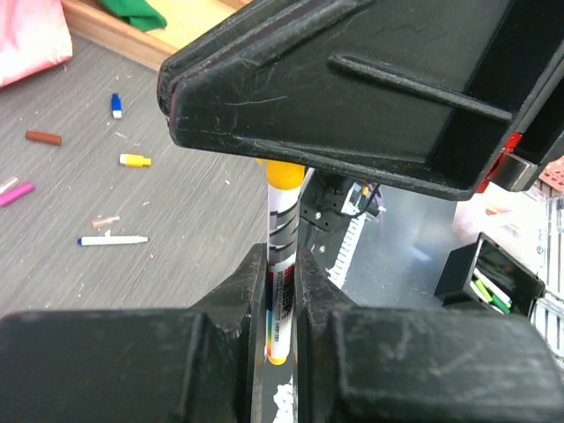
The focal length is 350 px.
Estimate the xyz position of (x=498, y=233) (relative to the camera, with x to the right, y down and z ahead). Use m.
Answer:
(0.374, 0.036, 0.592)

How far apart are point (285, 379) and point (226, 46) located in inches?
18.35

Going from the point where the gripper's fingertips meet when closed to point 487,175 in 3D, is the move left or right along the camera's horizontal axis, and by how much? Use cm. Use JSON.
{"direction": "right", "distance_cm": 6.4}

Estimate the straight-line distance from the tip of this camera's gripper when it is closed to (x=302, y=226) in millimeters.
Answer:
405

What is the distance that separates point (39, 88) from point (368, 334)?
60.9 centimetres

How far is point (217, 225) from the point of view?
1.670 feet

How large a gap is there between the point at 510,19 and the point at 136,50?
580 mm

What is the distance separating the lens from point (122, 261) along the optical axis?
1.462 feet

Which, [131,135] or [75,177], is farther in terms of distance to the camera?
[131,135]

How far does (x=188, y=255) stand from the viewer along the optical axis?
0.479 meters

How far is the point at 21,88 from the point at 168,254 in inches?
12.40

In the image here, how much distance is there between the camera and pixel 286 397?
453 millimetres

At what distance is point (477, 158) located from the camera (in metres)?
0.093

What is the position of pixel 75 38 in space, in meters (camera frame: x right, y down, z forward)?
(-0.326, -0.276, 0.538)

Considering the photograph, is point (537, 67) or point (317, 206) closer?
point (537, 67)

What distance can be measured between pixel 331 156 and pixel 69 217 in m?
0.460

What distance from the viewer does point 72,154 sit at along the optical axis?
18.63 inches

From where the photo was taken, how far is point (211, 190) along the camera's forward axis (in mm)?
526

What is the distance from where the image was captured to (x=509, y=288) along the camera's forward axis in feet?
2.066

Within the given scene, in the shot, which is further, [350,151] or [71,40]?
[71,40]

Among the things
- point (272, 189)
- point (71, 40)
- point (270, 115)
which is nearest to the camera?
point (270, 115)

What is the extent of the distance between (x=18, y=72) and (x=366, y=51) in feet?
1.797

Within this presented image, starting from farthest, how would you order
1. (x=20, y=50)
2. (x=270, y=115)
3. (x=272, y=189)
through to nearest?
(x=20, y=50)
(x=272, y=189)
(x=270, y=115)

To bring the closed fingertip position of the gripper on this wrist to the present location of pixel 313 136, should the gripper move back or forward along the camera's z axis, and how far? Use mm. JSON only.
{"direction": "back", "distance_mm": 68}

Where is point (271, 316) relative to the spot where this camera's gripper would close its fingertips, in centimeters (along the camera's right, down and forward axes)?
(-0.2, 2.5, -1.1)

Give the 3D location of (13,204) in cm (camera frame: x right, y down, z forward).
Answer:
(-33.5, -1.1, 42.6)

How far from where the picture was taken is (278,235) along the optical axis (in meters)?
0.112
